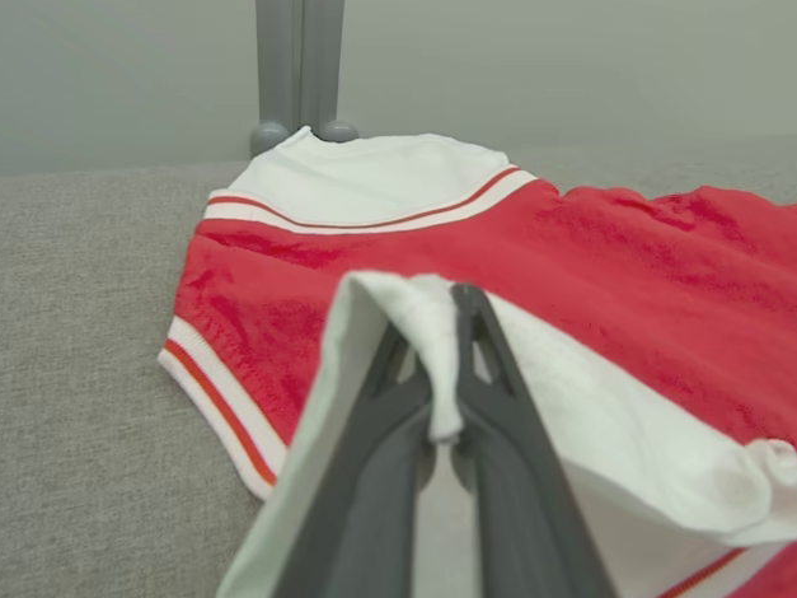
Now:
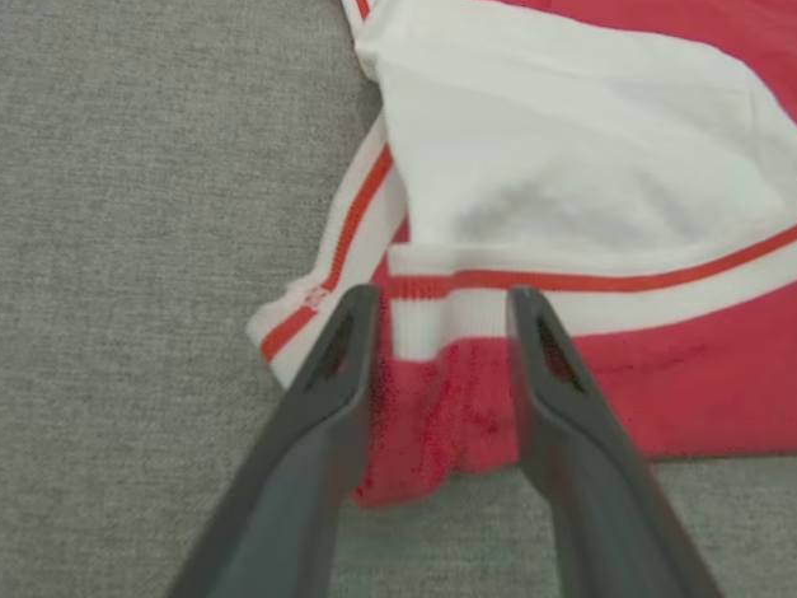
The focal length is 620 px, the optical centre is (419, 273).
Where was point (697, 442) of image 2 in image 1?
out of view
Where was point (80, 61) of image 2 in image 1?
out of view
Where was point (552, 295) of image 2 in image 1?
out of view
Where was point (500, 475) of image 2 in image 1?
out of view
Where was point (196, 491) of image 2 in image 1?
out of view
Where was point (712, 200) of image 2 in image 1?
out of view
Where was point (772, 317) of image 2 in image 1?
out of view
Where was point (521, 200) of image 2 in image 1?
out of view
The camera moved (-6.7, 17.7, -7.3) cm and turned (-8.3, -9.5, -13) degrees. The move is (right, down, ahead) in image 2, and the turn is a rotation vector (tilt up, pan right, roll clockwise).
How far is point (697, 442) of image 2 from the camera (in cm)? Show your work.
Same point in image 1: out of view, so can't triangulate
Depth by eye ≈ 14.4 cm
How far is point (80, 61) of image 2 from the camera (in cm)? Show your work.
Same point in image 1: out of view, so can't triangulate
Depth by eye ≈ 16.6 cm
